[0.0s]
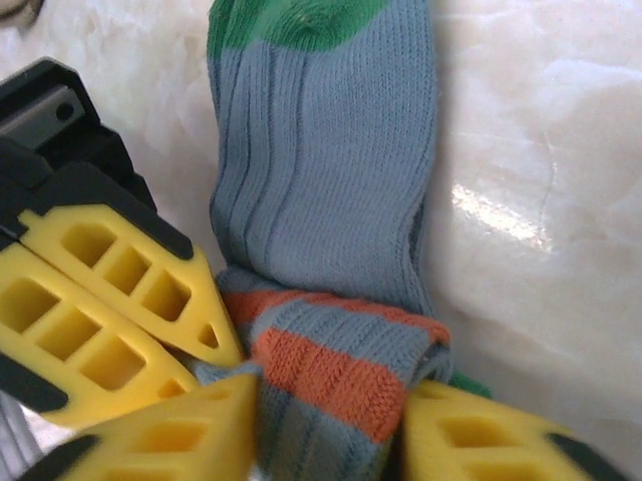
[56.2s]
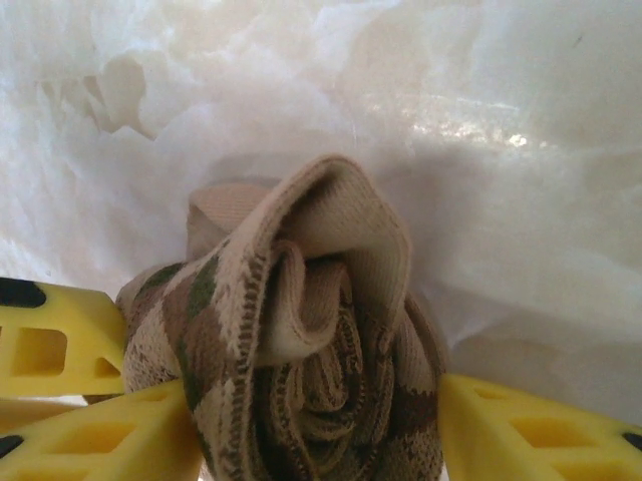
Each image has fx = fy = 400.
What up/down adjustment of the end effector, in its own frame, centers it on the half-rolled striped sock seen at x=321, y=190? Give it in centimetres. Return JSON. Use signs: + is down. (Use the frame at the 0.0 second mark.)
{"down_cm": -3.6}
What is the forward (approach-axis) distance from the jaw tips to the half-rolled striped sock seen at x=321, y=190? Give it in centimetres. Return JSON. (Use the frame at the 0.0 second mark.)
{"answer_cm": 4.2}
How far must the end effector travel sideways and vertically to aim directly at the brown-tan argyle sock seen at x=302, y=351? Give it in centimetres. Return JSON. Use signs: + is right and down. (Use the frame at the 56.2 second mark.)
{"right_cm": -0.4, "down_cm": -2.6}
